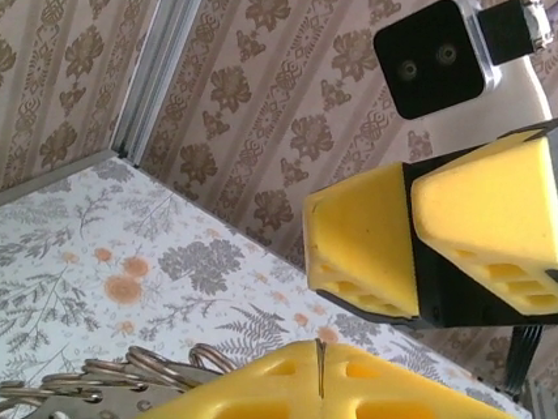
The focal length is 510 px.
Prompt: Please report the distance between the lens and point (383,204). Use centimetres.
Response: The depth is 17.6 cm.

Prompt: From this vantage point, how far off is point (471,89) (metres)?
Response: Depth: 0.193 m.

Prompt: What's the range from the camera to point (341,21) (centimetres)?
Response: Estimated at 66.5 cm.

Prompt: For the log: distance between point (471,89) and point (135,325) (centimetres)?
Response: The distance is about 44.1 cm.

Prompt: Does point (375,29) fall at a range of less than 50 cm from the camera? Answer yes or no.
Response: No.

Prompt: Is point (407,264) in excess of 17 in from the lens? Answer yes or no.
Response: No.

